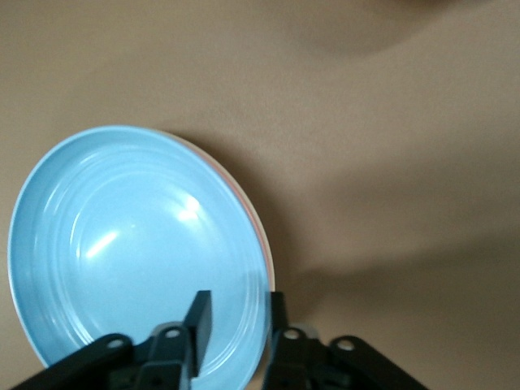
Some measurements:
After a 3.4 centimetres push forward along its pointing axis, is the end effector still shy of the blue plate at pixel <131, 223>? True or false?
true
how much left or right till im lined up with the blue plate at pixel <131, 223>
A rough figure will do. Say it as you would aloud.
eight centimetres to the left
